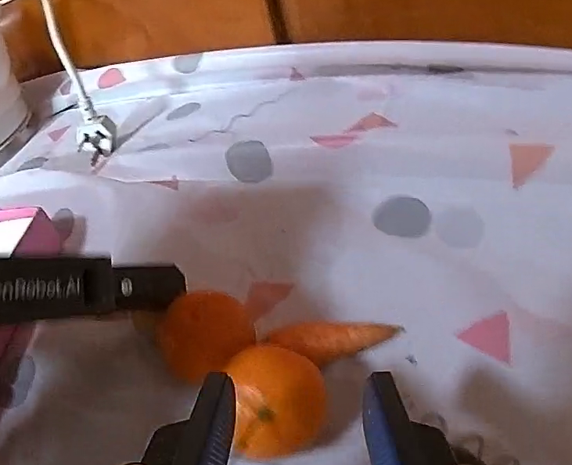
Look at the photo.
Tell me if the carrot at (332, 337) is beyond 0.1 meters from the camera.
yes

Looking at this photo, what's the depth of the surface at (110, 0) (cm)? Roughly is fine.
43 centimeters

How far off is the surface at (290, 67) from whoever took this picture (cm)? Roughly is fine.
39 centimeters

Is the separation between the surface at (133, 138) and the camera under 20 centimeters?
no

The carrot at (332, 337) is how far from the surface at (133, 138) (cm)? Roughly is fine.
27 centimeters

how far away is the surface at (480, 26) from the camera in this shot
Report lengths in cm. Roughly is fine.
34 centimeters

